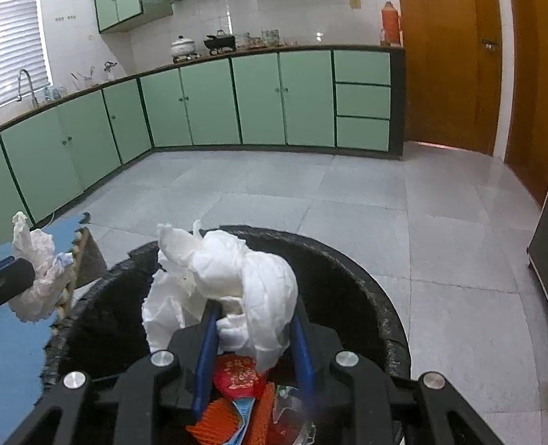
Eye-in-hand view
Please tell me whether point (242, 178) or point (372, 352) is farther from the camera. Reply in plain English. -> Seen from the camera, of point (242, 178) and point (372, 352) the further one is point (242, 178).
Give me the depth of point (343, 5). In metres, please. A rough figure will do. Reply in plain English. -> Point (343, 5) appears at a camera distance of 1.8 m.
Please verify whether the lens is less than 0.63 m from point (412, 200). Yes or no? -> no
